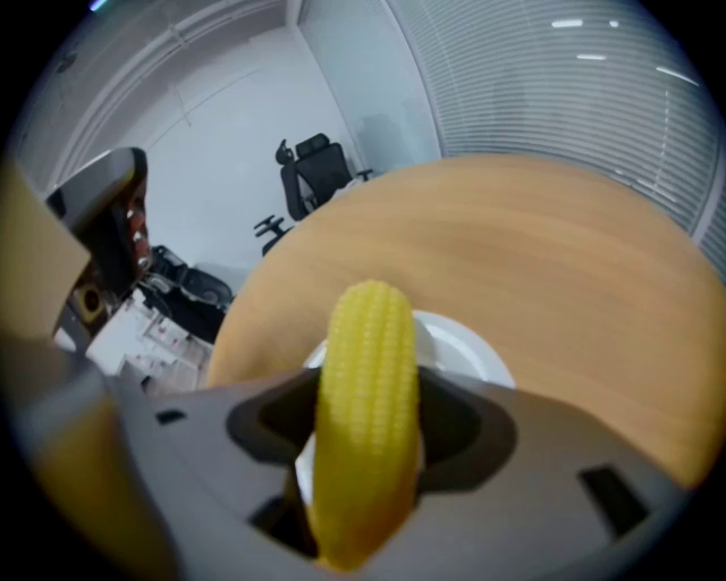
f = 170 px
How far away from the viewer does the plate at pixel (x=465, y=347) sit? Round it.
0.1 meters
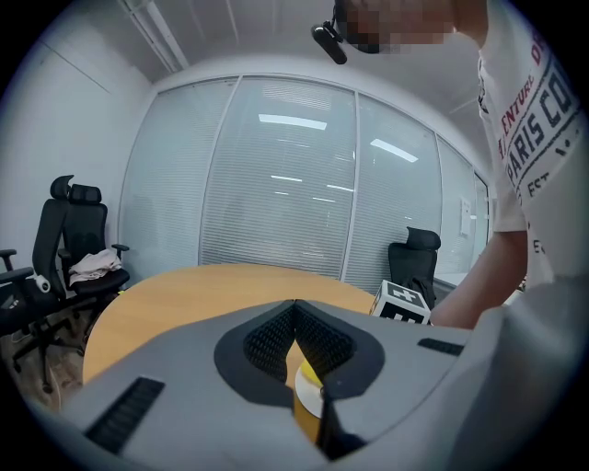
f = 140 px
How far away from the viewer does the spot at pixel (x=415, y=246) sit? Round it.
0.8 meters
